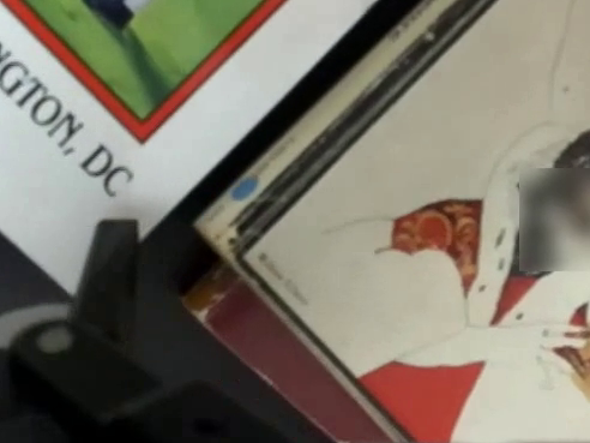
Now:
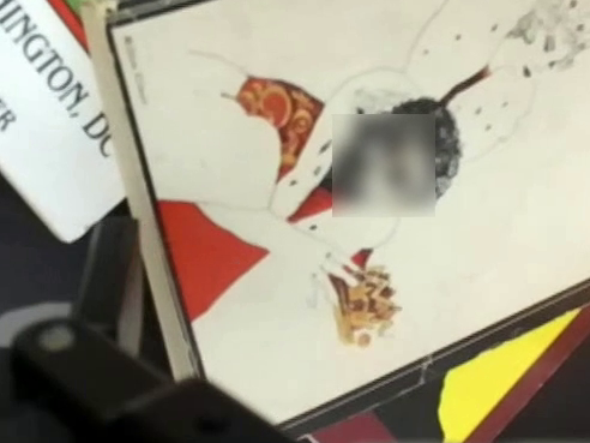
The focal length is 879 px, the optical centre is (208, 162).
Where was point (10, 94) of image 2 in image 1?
out of view
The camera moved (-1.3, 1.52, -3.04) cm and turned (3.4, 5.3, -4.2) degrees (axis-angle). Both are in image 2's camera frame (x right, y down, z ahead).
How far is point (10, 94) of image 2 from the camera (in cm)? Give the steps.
Match in image 1: out of view, so can't triangulate
Depth by eye ≈ 18.6 cm
